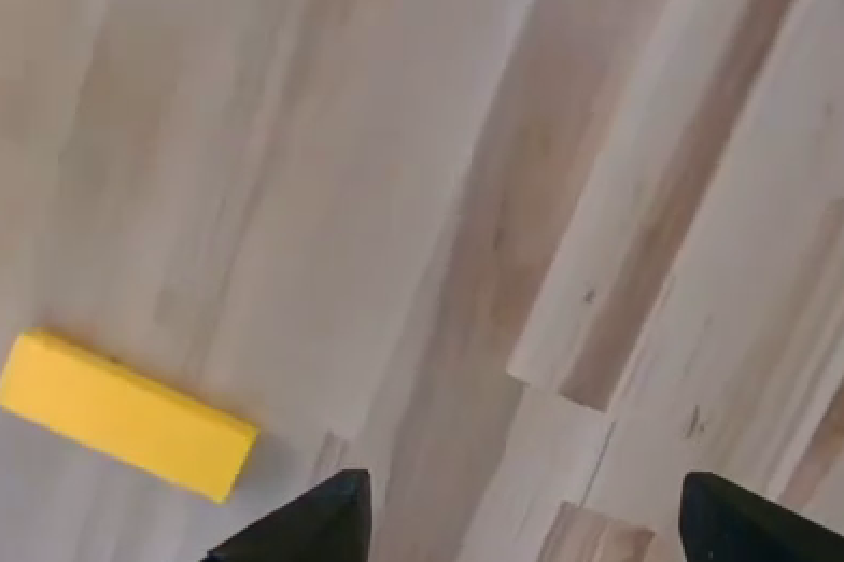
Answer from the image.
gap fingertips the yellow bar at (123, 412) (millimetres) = 198
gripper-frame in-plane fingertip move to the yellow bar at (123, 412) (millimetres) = 138 left and 40 down
